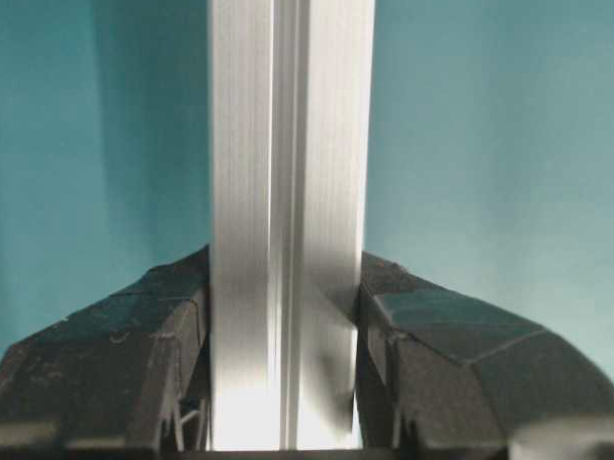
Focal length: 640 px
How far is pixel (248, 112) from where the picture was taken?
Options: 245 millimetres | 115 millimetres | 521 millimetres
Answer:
115 millimetres
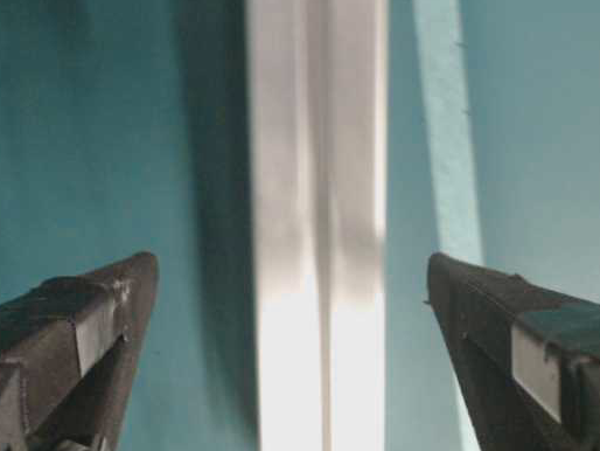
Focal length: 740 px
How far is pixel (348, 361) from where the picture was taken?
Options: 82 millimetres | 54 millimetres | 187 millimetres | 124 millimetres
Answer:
187 millimetres
